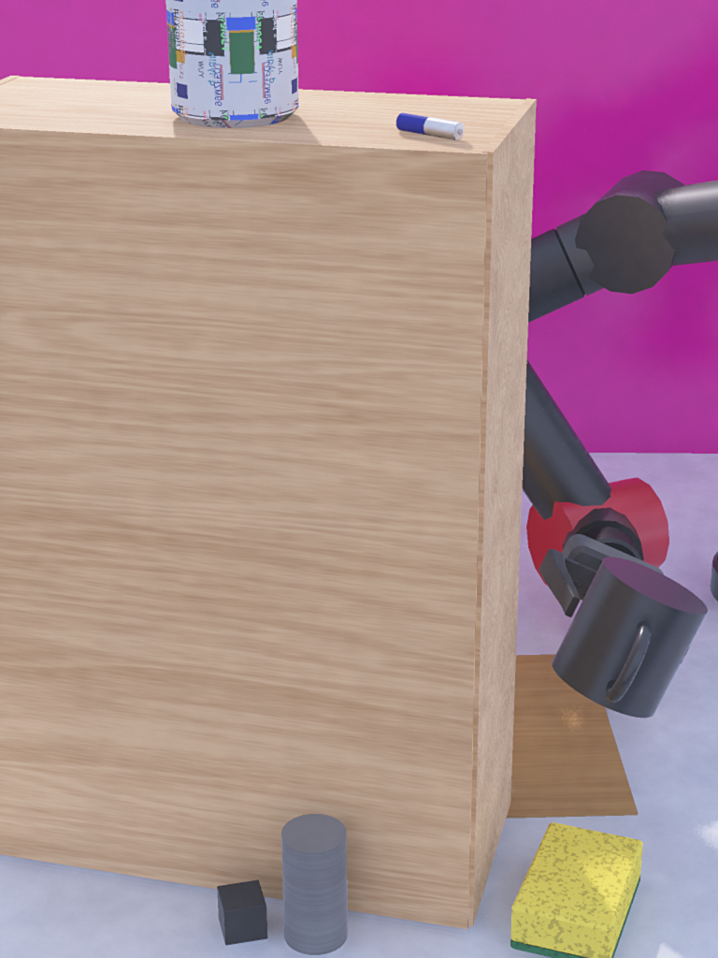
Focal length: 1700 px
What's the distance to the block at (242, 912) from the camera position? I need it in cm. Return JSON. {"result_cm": 115.6}
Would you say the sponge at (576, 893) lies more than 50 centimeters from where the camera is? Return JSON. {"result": true}
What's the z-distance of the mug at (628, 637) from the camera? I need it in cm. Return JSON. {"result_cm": 123.0}
